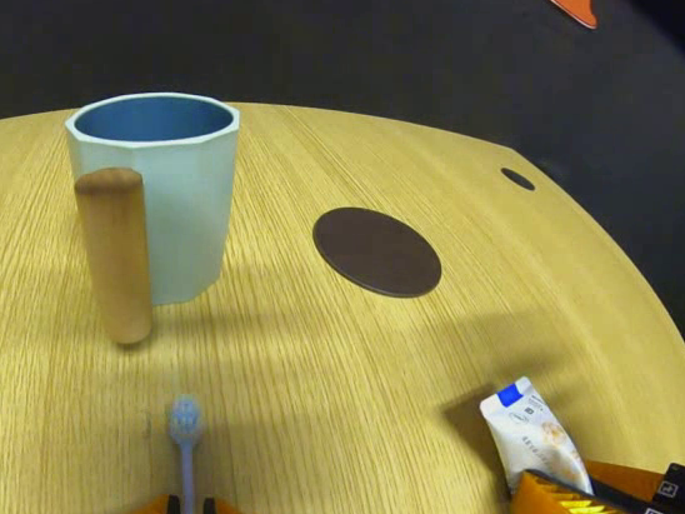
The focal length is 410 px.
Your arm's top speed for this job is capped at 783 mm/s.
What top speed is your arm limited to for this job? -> My arm is limited to a top speed of 783 mm/s.
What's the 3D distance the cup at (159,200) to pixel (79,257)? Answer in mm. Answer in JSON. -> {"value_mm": 116}
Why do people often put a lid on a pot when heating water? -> A lid traps heat, so the water boils sooner and less energy is wasted.
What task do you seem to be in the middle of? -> Tidying up toothbrushing items
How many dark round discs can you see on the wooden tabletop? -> Two
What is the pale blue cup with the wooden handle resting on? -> A wooden table
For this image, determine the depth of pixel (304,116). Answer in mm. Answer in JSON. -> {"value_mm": 497}
